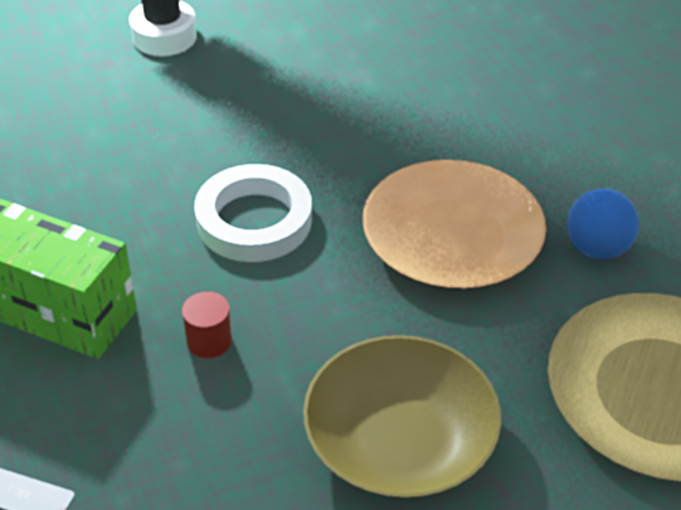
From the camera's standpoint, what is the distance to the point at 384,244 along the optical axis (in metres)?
1.10

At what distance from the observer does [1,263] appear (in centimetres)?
98.4

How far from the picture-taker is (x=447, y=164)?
3.838 ft

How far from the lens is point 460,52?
1341 mm

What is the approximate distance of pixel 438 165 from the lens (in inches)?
46.03

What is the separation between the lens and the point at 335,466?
914 millimetres

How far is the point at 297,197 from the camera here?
1.13 m

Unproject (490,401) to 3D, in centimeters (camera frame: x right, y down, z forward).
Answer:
(12.3, 12.0, 95.3)

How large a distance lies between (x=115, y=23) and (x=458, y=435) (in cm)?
69.5

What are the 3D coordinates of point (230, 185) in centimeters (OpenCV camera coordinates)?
(-10.8, -6.8, 115.0)

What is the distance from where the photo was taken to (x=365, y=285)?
1085 millimetres

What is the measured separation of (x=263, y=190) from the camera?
1.17m

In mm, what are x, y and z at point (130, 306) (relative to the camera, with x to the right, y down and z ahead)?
(-188, 46, 1046)

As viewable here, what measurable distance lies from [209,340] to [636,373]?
37.1 centimetres
